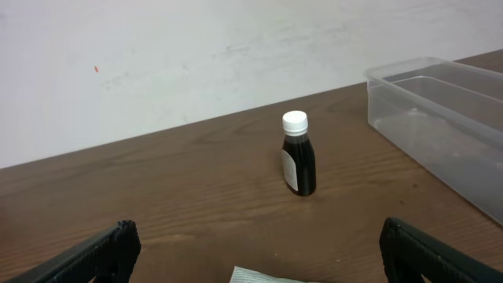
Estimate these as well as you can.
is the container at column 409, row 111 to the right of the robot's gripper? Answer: yes
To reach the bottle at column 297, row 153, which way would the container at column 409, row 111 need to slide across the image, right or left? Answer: left
